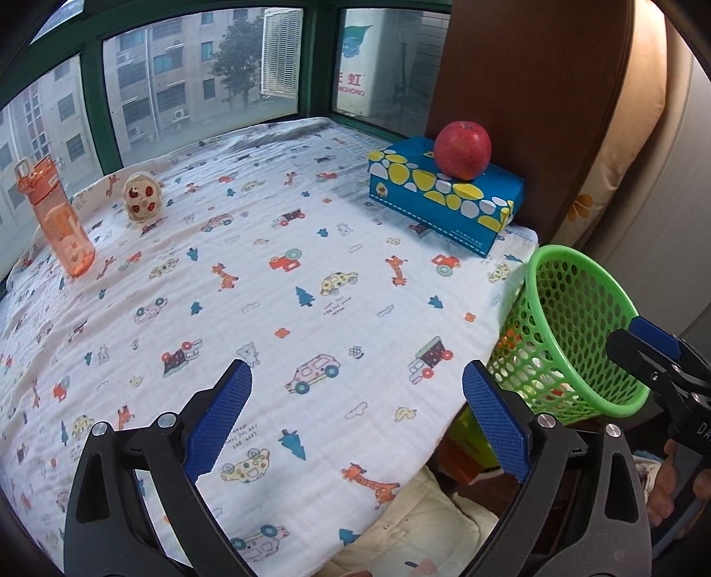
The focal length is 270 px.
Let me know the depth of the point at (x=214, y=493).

~6.3 inches

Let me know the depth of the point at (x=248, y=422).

~8.3 inches

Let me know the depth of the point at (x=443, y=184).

~13.3 inches

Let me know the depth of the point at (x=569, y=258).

~13.3 inches

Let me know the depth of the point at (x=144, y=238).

~13.8 inches

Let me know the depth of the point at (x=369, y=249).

~14.5 inches

